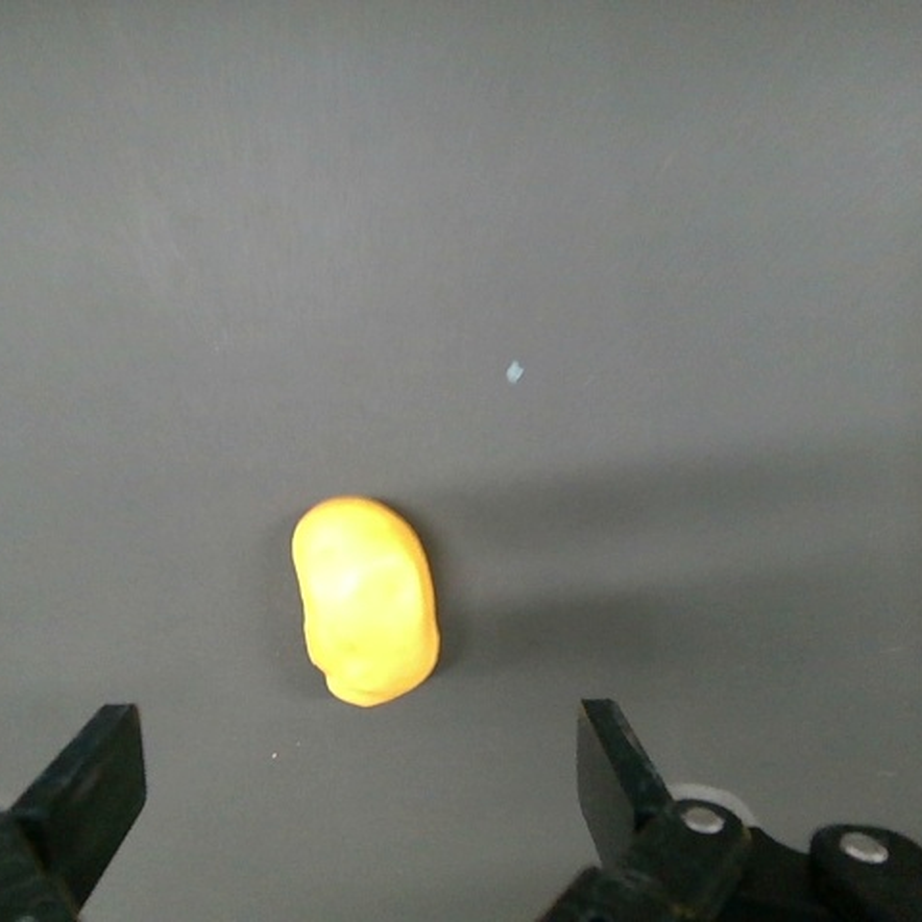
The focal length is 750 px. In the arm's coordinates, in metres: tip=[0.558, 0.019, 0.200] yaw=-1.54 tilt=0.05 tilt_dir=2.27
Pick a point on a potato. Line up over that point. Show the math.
Potato: pixel (365, 602)
Where the gripper would land: (398, 577)
Error right in the image ≈ -0.013 m
Error up in the image ≈ -0.009 m
Image right, in the arm's axes = (cos(yaw), sin(yaw)) = (cos(-1.54), sin(-1.54)) = (0.031, -1.000)
Image up, in the arm's axes = (-sin(yaw), cos(yaw)) = (1.000, 0.031)
Move = error right × image right + error up × image up = -0.013 × (0.031, -1.000) + (-0.009) × (1.000, 0.031) = (-0.009, 0.013) m
Target = tip + move = (0.558, 0.019) + (-0.009, 0.013) = (0.549, 0.032) m
Length of the move = √((-0.009)² + 0.013²) = 0.016 m
Already lined up (within 0.02 m)? 0.016 < 0.02, so yes
